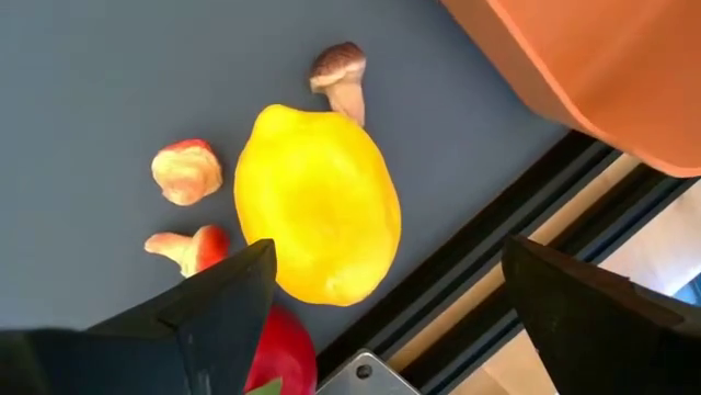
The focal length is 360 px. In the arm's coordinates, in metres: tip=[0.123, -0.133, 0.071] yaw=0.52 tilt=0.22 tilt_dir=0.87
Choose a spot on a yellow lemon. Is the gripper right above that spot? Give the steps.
Yellow lemon: pixel (318, 203)
Where the gripper would land: (365, 227)
Error right in the image: about -0.017 m
Error up in the image: about 0.010 m
Image right, in the arm's axes = (cos(yaw), sin(yaw)) = (cos(0.52), sin(0.52)) = (0.868, 0.497)
Image up, in the arm's axes = (-sin(yaw), cos(yaw)) = (-0.497, 0.868)
Move = error right * image right + error up * image up = -0.017 * (0.868, 0.497) + 0.010 * (-0.497, 0.868) = (-0.020, 0.000) m
Goal = tip + move = (0.123, -0.133) + (-0.020, 0.000) = (0.103, -0.133) m
Distance to move = sqrt((-0.020)^2 + 0.000^2) = 0.02000 m
Lined up (within 0.02 m)? 0.02000 >= 0.02, so no
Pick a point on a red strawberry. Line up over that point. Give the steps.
Red strawberry: pixel (278, 351)
Where the gripper would land: (365, 227)
Error right in the image: about -0.036 m
Error up in the image: about -0.058 m
Image right, in the arm's axes = (cos(yaw), sin(yaw)) = (cos(0.52), sin(0.52)) = (0.868, 0.497)
Image up, in the arm's axes = (-sin(yaw), cos(yaw)) = (-0.497, 0.868)
Move = error right * image right + error up * image up = -0.036 * (0.868, 0.497) + (-0.058) * (-0.497, 0.868) = (-0.002, -0.068) m
Goal = tip + move = (0.123, -0.133) + (-0.002, -0.068) = (0.121, -0.201) m
Distance to move = sqrt((-0.002)^2 + (-0.068)^2) = 0.068 m
Lined up before moving (within 0.02 m)? 0.068 >= 0.02, so no
